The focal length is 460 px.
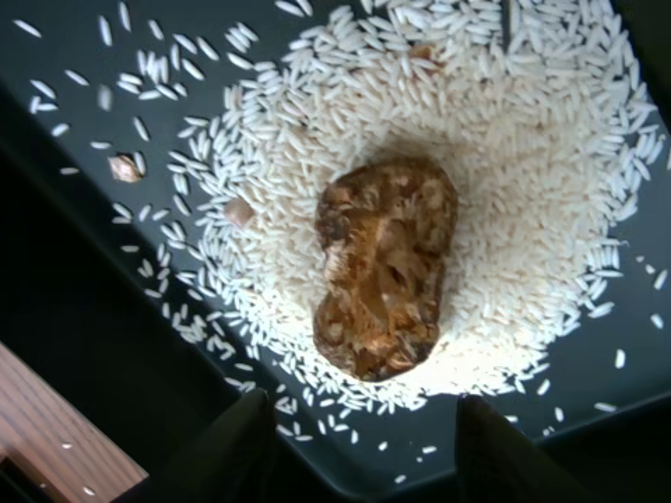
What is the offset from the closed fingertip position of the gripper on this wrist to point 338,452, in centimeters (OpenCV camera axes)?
(-0.4, 4.7, 8.8)

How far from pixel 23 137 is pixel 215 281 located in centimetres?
7.7

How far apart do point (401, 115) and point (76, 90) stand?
9.9 cm

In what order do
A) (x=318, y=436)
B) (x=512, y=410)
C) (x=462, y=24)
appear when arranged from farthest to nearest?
(x=318, y=436) → (x=512, y=410) → (x=462, y=24)

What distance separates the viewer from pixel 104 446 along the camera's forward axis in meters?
0.220

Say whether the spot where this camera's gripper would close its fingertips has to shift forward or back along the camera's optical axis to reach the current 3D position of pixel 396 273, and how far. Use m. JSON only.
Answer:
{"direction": "forward", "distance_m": 0.021}

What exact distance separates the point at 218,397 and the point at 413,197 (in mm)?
114

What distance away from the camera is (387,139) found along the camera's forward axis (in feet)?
0.403

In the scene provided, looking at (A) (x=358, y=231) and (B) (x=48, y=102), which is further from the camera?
(B) (x=48, y=102)

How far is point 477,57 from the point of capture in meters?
0.111

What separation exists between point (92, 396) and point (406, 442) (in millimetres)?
110

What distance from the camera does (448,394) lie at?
158 millimetres

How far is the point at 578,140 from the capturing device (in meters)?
0.113

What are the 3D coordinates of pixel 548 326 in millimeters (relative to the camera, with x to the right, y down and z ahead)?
(67, 23, 138)

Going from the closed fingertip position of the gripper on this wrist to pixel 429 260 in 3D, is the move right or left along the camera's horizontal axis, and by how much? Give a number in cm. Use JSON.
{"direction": "right", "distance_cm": 1.9}

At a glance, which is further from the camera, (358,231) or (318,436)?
(318,436)

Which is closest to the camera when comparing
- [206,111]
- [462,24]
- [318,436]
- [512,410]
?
[462,24]

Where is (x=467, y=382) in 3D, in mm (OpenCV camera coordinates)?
(46, 45, 154)

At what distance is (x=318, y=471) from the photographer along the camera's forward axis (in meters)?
0.190

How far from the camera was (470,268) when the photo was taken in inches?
5.33

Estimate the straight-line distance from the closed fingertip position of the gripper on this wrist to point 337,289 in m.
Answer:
0.036

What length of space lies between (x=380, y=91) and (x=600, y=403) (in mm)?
124

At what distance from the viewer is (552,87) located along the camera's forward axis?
10.9 cm

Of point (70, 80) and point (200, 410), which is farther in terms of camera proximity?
point (200, 410)

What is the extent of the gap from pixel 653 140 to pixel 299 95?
9.2cm

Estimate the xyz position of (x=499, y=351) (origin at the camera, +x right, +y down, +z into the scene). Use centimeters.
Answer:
(5.4, 3.3, 14.6)

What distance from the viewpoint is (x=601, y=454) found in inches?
5.66
